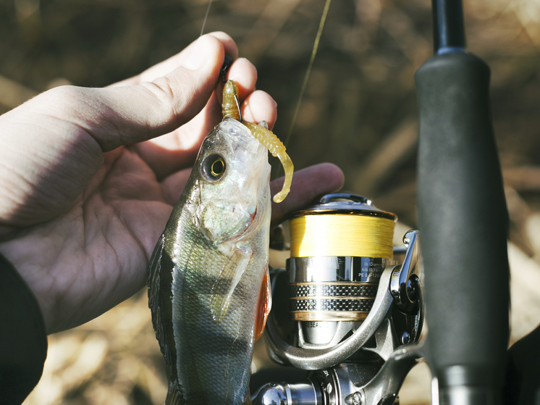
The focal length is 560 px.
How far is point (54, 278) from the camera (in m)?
0.234
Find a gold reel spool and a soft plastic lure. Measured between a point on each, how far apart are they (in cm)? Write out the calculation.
Gold reel spool: pixel (338, 257), depth ≈ 21.5 cm
Soft plastic lure: pixel (260, 135), depth ≈ 21.9 cm
Gap across the image ≈ 5.6 cm
Depth gap = 21.9 − 21.5 = 0.4 cm
Total distance = √(gap across the image² + depth gap²) = √(5.6² + 0.4²) = 5.6 cm
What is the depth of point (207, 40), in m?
0.252
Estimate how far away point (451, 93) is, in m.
0.156
